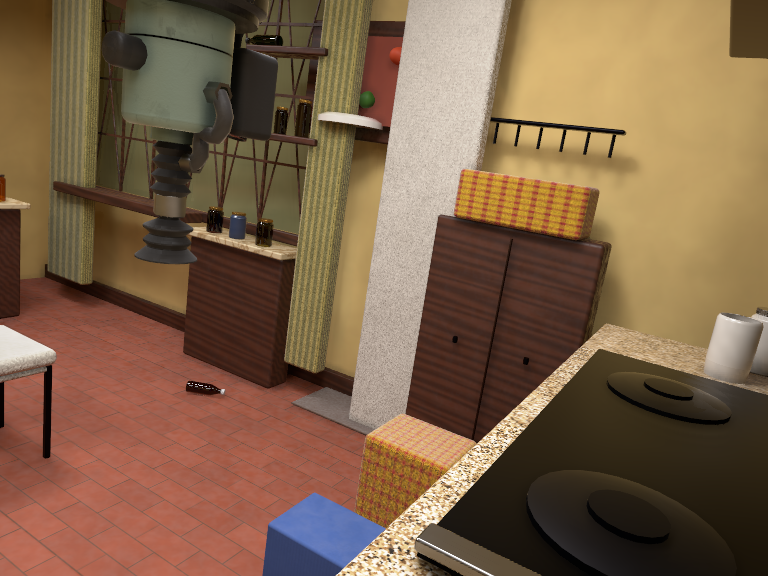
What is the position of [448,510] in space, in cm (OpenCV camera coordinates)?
(10.2, 35.3, 90.7)

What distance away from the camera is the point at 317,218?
10.438ft

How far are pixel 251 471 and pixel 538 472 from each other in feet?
6.212

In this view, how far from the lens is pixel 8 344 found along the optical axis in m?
2.368

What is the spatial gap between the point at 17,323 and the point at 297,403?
7.140ft

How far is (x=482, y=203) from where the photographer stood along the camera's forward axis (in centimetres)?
263.0

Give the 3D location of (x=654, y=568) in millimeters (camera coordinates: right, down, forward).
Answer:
(364, 377, 768)

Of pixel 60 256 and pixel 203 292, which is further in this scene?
pixel 60 256

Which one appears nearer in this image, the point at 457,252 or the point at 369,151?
the point at 457,252

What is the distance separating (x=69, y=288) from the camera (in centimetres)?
493.7

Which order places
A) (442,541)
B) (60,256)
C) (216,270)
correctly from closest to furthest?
(442,541), (216,270), (60,256)

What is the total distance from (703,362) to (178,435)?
233.9cm

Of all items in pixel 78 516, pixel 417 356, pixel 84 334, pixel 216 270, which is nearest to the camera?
pixel 78 516

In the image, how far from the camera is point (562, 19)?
2720 millimetres

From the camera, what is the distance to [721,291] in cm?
251.3

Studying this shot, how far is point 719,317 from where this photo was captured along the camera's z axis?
1833 millimetres

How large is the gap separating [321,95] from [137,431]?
196.7 centimetres

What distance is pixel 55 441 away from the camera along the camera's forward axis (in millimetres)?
2618

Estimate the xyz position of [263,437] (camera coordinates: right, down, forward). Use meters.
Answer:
(-0.618, 0.767, 2.930)

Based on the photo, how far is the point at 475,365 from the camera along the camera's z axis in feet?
9.169

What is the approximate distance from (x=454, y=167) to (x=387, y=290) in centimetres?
72.5

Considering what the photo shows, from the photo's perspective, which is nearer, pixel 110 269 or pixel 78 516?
pixel 78 516

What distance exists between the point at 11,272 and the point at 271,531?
11.073ft
